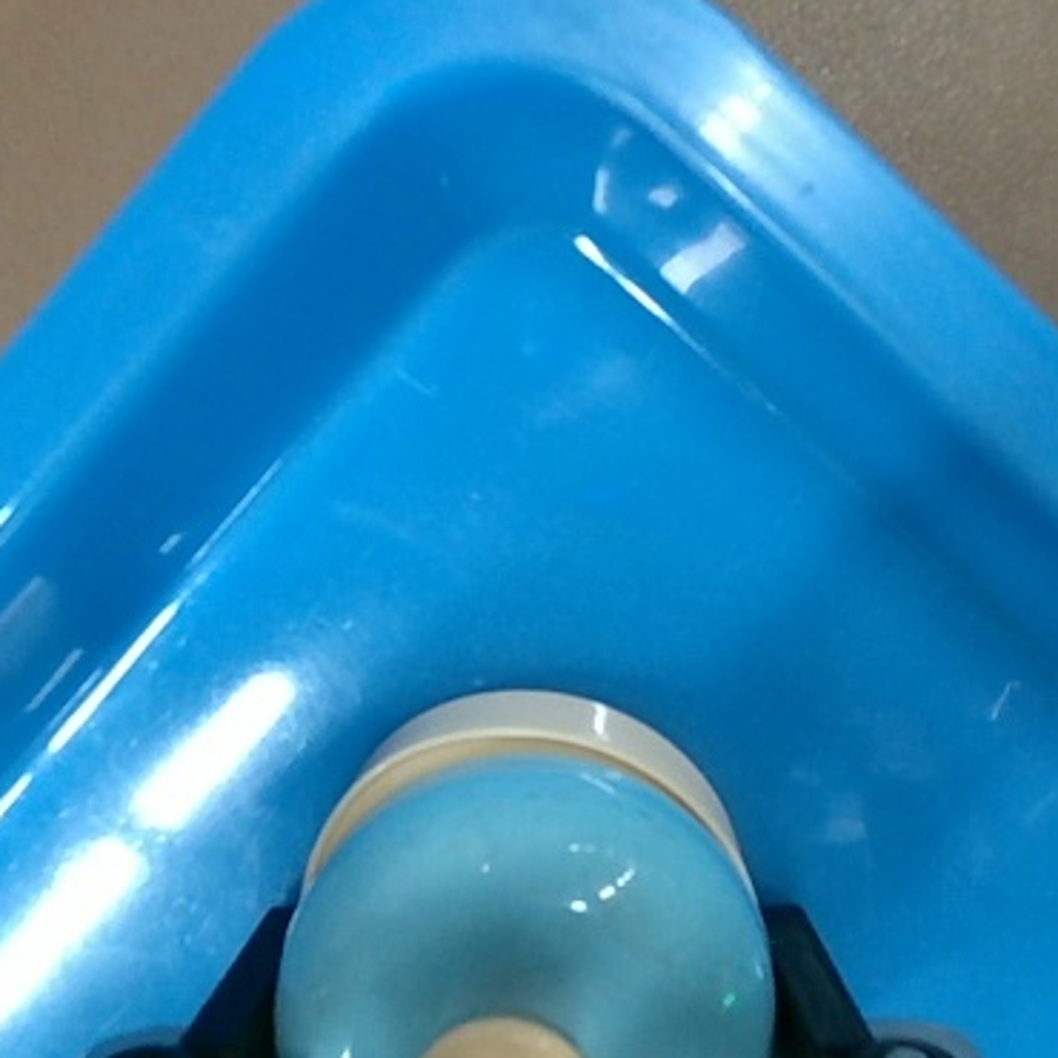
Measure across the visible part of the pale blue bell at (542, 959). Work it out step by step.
True size: about 5.4 cm
Edges: (284, 959), (770, 959)
Apparent size = 770 - 284 = 486 px
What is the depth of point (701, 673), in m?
0.147
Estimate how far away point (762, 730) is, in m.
0.148
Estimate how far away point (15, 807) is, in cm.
15.3
